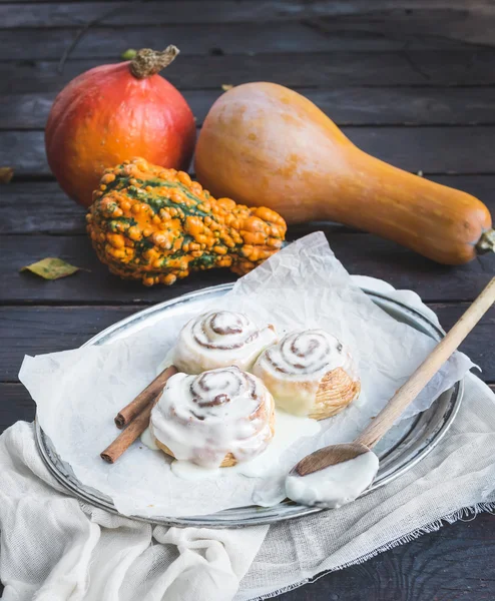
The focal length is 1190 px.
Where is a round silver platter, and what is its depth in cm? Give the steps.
Position in the image: (388, 449)
Opposite edges: (36, 434), (457, 410)
Apparent span = √((457 - 36)² + (434 - 410)²) = 422 px
True span ≈ 29.3 cm
Depth = focal length × true span / apparent span = 1190 × 29.3 / 422 = 82.6 cm
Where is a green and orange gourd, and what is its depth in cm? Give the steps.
Position in the image: (173, 226)
Opposite edges: (89, 212), (282, 242)
Apparent span = √((282 - 89)² + (242 - 212)²) = 195 px
True span ≈ 16.7 cm
Depth = focal length × true span / apparent span = 1190 × 16.7 / 195 = 101.9 cm
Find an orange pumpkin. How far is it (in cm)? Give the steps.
Position in the image: (117, 122)
Opposite edges: (49, 162), (175, 90)
Apparent span = √((175 - 49)² + (162 - 90)²) = 145 px
True span ≈ 13.4 cm
Depth = focal length × true span / apparent span = 1190 × 13.4 / 145 = 110.0 cm
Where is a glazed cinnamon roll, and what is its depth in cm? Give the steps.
Position in the image: (213, 418)
Opposite edges: (150, 423), (274, 413)
Apparent span = √((274 - 150)² + (423 - 413)²) = 124 px
True span ≈ 8.4 cm
Depth = focal length × true span / apparent span = 1190 × 8.4 / 124 = 80.6 cm
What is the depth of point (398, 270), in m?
1.079
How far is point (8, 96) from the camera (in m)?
1.437
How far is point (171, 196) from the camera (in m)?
1.011
